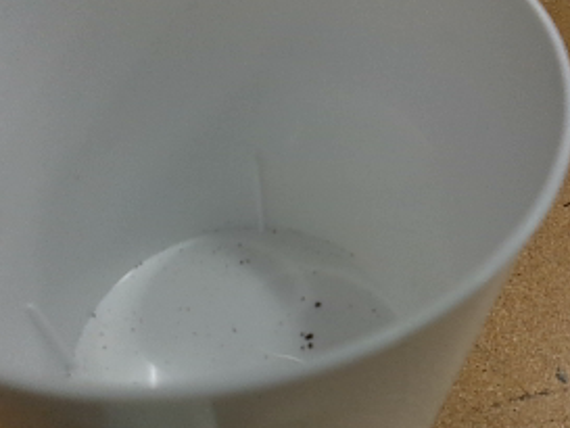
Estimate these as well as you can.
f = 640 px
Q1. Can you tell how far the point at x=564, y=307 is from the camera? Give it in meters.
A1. That's 0.309 meters.

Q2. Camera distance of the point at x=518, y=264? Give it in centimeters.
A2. 32.4 centimeters, roughly.

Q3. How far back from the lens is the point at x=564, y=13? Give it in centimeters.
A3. It's roughly 48.0 centimeters from the lens.

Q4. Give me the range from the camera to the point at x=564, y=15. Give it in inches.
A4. Roughly 18.8 inches.

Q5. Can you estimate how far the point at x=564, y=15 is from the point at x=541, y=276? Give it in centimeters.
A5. Roughly 25.2 centimeters.

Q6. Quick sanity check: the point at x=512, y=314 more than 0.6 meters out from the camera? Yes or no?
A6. No.

